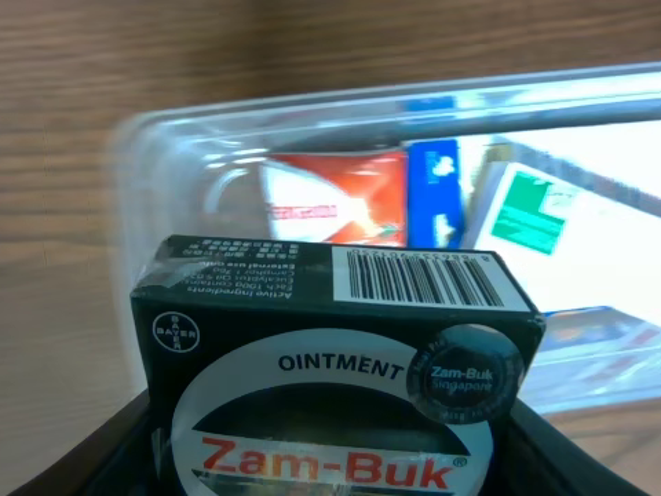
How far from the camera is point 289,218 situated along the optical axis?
21.1 centimetres

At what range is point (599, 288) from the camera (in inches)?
9.04

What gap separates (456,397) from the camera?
0.07 metres

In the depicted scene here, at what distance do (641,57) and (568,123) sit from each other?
0.07m

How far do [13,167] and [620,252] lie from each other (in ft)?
1.07

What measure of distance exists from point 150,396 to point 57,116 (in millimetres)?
233

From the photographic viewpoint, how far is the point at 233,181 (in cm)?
25.6

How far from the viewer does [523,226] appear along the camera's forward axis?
0.22 m

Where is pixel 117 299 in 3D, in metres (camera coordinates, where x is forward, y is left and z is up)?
(0.255, 0.124, -0.030)

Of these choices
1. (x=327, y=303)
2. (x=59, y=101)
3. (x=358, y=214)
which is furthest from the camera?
(x=59, y=101)

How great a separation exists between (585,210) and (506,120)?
73mm

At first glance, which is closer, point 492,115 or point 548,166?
point 548,166

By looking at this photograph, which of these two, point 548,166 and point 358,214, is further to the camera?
point 548,166

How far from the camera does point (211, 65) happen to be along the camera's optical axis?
24.9 cm

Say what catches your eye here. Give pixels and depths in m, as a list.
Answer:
- dark ointment box [335, 345]: 0.065 m

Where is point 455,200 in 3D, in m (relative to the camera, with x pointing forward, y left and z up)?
(0.234, -0.064, 0.025)

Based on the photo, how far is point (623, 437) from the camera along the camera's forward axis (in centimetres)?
30.1

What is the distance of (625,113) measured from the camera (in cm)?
25.9
